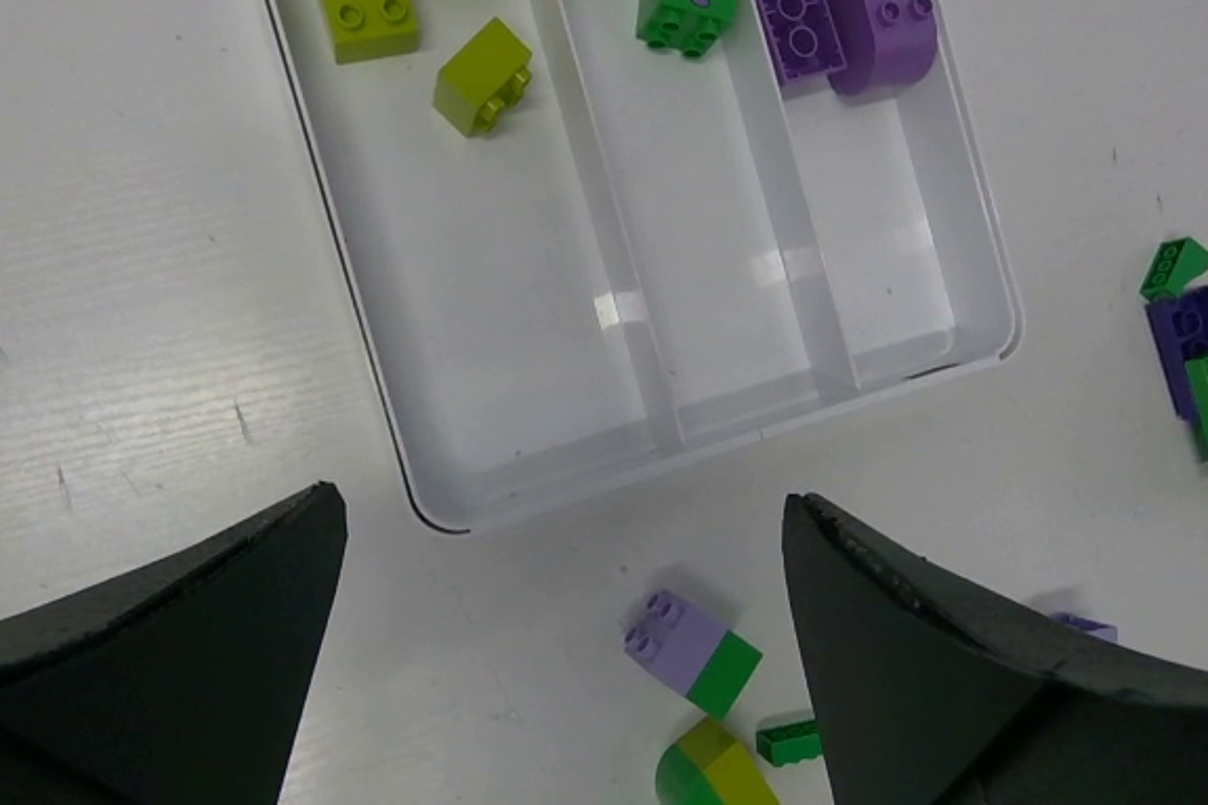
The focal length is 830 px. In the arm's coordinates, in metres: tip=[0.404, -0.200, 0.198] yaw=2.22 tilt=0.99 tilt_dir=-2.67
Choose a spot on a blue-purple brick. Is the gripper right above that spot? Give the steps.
Blue-purple brick: at (1188, 328)
Spot straight below the gripper: (461, 486)
Gap right in the image ≈ 0.366 m
Gap up in the image ≈ 0.084 m
Image right, in the arm's axes = (cos(yaw), sin(yaw)) = (cos(2.22), sin(2.22)) = (-0.605, 0.797)
Image up, in the arm's axes = (-sin(yaw), cos(yaw)) = (-0.797, -0.605)
Move = gap right × image right + gap up × image up = 0.366 × (-0.605, 0.797) + 0.084 × (-0.797, -0.605) = (-0.288, 0.241) m
New position = tip + move = (0.404, -0.200) + (-0.288, 0.241) = (0.116, 0.041) m
Distance to move = √((-0.288)² + 0.241²) = 0.376 m
Lined up (within 0.02 m)? 0.376 ≥ 0.02, so no
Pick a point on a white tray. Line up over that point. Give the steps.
White tray: at (683, 263)
Spot straight below the gripper: (461, 486)
Gap right in the image ≈ 0.092 m
Gap up in the image ≈ 0.096 m
Image right, in the arm's axes = (cos(yaw), sin(yaw)) = (cos(2.22), sin(2.22)) = (-0.605, 0.797)
Image up, in the arm's axes = (-sin(yaw), cos(yaw)) = (-0.797, -0.605)
Move = gap right × image right + gap up × image up = 0.092 × (-0.605, 0.797) + 0.096 × (-0.797, -0.605) = (-0.132, 0.015) m
New position = tip + move = (0.404, -0.200) + (-0.132, 0.015) = (0.272, -0.185) m
Distance to move = √((-0.132)² + 0.015²) = 0.133 m
Lined up to begin with (within 0.02 m)? 0.133 ≥ 0.02, so no
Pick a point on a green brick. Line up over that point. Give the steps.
Green brick: at (688, 3)
Spot straight below the gripper: (461, 486)
Gap right in the image ≈ 0.079 m
Gap up in the image ≈ 0.190 m
Image right, in the arm's axes = (cos(yaw), sin(yaw)) = (cos(2.22), sin(2.22)) = (-0.605, 0.797)
Image up, in the arm's axes = (-sin(yaw), cos(yaw)) = (-0.797, -0.605)
Move = gap right × image right + gap up × image up = 0.079 × (-0.605, 0.797) + 0.190 × (-0.797, -0.605) = (-0.199, -0.052) m
New position = tip + move = (0.404, -0.200) + (-0.199, -0.052) = (0.205, -0.252) m
Distance to move = √((-0.199)² + (-0.052)²) = 0.206 m
Lined up to begin with (within 0.02 m)? 0.206 ≥ 0.02, so no
